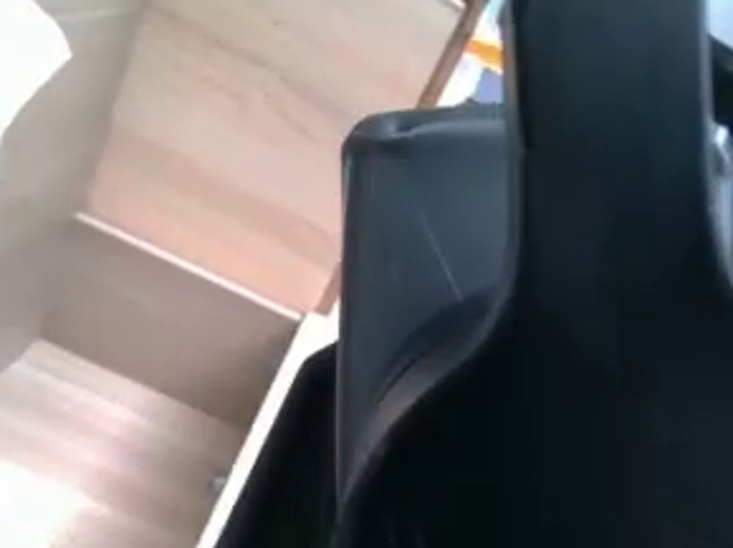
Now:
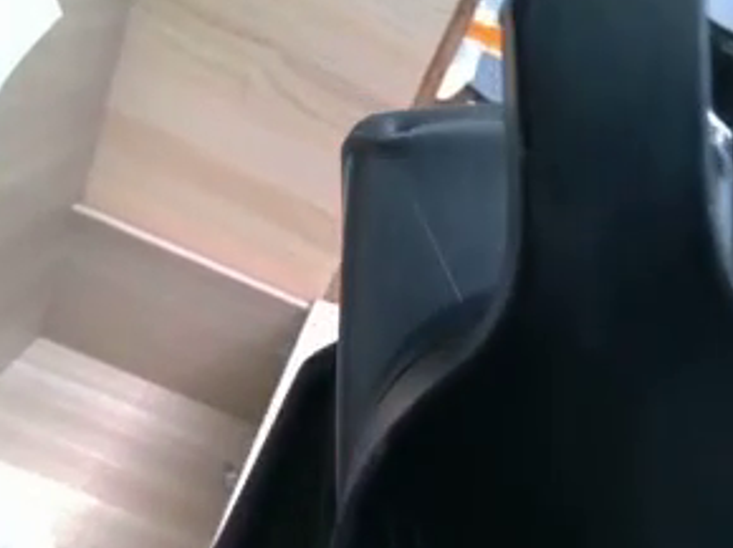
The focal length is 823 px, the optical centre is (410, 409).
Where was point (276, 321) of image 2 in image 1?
[269, 331]
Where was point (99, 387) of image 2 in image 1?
[96, 390]
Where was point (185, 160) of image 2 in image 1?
[186, 174]
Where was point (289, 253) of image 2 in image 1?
[283, 266]
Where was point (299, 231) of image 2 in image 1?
[294, 245]
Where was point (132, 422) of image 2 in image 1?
[126, 426]
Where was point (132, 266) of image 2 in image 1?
[132, 274]
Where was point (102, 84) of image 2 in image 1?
[108, 99]
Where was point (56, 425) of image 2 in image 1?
[53, 425]
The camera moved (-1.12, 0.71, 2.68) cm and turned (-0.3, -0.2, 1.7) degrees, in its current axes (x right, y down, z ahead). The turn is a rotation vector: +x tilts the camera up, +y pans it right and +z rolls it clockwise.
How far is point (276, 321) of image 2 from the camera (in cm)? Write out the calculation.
Match in image 1: (269, 331)
Lens distortion: small
Corrected for the turn = (269, 331) rotated by (0.3, 0.2, -1.7) degrees = (270, 331)
Shift in y = 331 - 321 = 10 px
Pixels from centre = 331 - 409 = -78 px
Depth = (focal length * move down - pixels from centre * move ahead) / shift = (823 * 0.71 - (-78) * 2.68) / 10 = (584.33 - (-209.04)) / 10 = 793.37 / 10 = 79.3 cm
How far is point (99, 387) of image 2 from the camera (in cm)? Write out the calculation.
Match in image 1: (96, 390)
Lens distortion: small
Corrected for the turn = (96, 390) rotated by (0.3, 0.2, -1.7) degrees = (99, 395)
Shift in y = 395 - 387 = 8 px, too small to triangulate
Estimated depth ~ 81.0 cm
